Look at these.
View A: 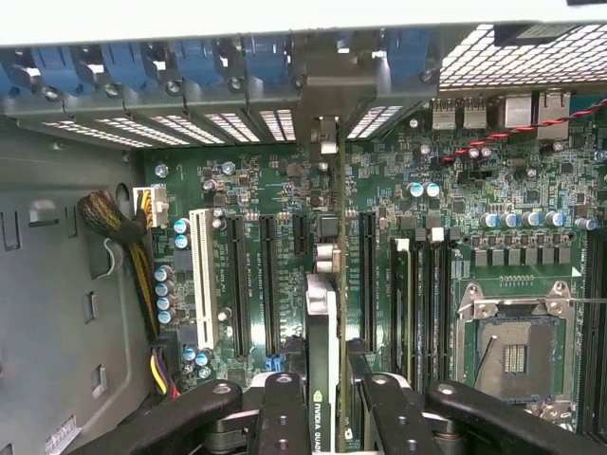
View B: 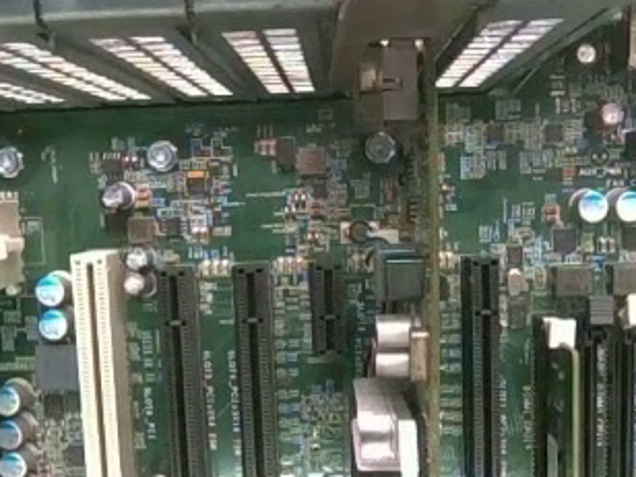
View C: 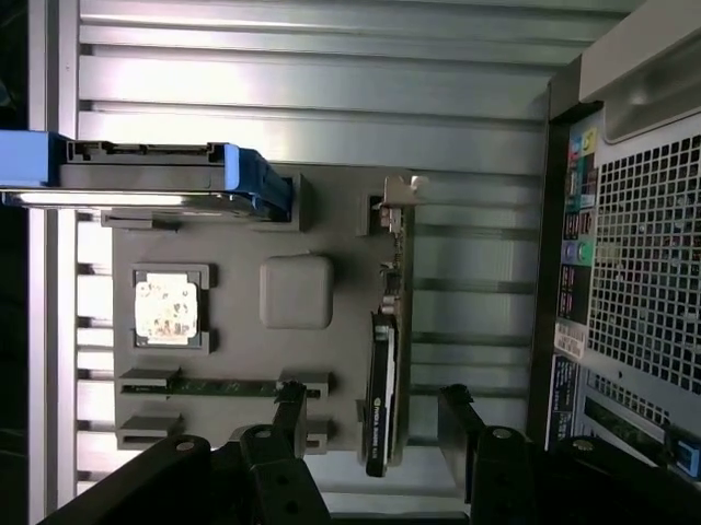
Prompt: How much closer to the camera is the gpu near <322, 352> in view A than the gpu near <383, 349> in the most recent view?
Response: 0.096 m

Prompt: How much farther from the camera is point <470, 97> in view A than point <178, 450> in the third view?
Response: 0.110 m

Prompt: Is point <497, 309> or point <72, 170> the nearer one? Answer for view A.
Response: point <72, 170>

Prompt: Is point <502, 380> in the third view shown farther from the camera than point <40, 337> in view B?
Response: yes

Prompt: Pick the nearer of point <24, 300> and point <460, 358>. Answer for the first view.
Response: point <24, 300>

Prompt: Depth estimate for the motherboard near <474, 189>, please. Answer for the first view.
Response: about 0.231 m

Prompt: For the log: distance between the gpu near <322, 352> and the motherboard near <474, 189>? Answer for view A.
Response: about 0.151 m

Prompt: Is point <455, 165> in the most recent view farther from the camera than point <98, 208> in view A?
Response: yes

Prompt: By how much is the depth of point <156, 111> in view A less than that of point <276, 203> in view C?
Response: 0.103 m

